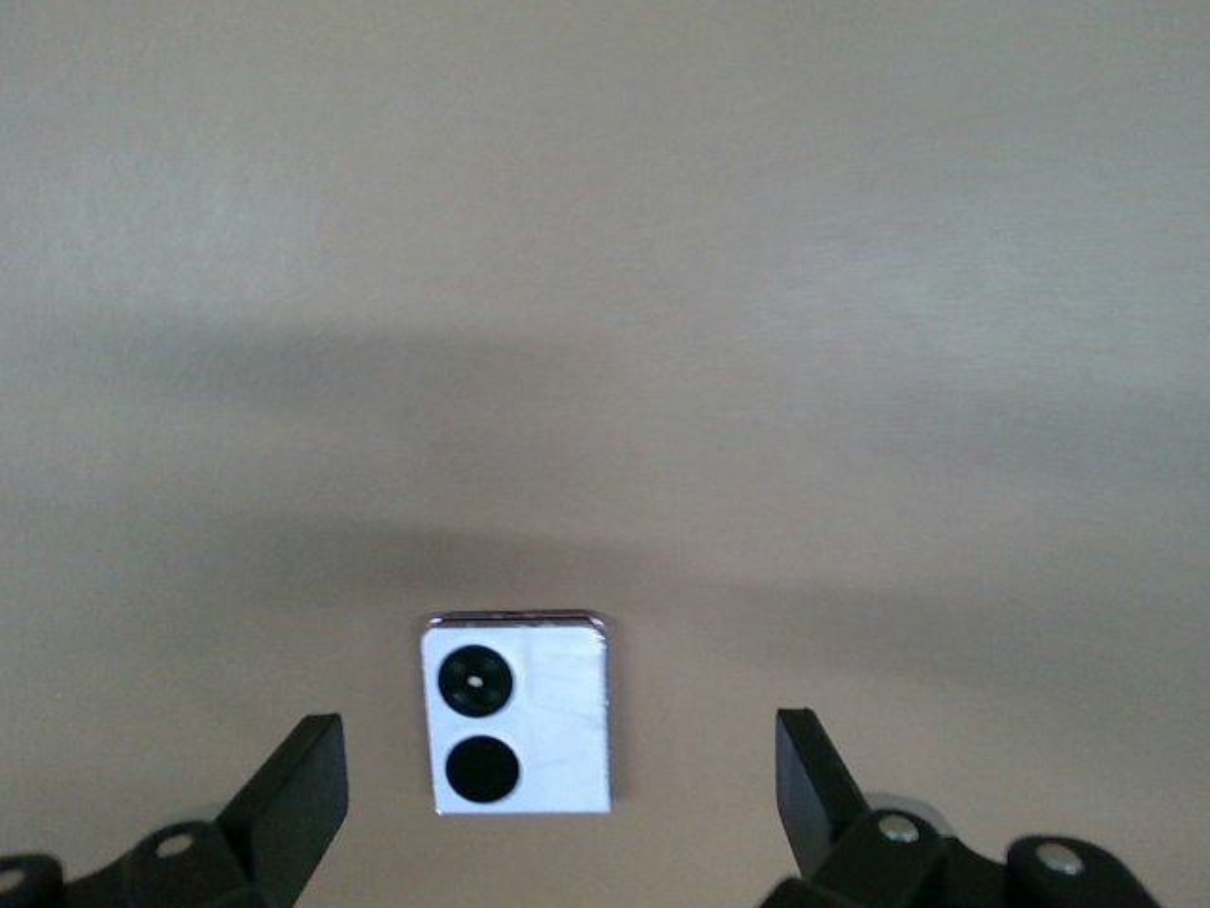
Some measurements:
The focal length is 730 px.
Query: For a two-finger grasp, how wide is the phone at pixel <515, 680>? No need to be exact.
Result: 7 cm or so.
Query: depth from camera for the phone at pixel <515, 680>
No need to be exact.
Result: It's about 29 cm away.
